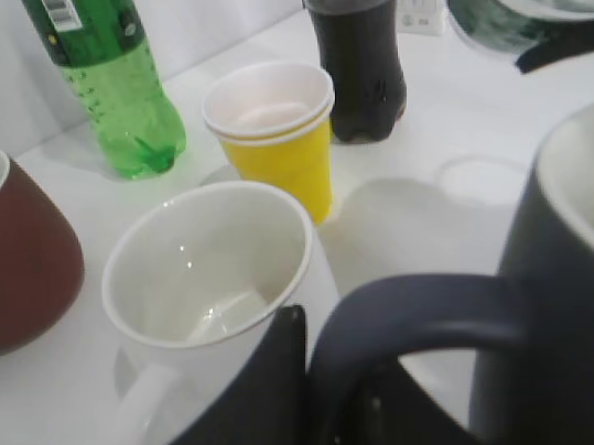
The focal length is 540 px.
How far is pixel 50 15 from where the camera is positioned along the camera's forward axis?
0.30 metres

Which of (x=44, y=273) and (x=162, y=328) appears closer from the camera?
(x=162, y=328)

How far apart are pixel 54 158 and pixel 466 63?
337 millimetres

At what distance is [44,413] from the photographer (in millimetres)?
266

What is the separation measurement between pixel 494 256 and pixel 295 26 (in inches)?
13.63

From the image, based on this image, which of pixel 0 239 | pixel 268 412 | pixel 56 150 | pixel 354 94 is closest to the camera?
pixel 268 412

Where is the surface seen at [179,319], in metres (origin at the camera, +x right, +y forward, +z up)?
(-0.053, 0.249, -0.044)

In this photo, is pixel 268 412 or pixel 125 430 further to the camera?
pixel 125 430

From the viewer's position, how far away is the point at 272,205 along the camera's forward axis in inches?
8.78

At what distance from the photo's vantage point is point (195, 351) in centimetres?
17.7

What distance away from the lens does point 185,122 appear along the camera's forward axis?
0.44 meters

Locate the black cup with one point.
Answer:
(590, 321)

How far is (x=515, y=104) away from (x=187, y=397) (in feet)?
1.01

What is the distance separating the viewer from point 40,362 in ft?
0.94

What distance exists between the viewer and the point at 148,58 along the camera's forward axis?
13.77 inches

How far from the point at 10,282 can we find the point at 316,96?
0.597 feet

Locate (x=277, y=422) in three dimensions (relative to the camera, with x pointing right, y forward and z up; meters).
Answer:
(-0.003, 0.076, -0.027)

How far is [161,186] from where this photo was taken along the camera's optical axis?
0.38m
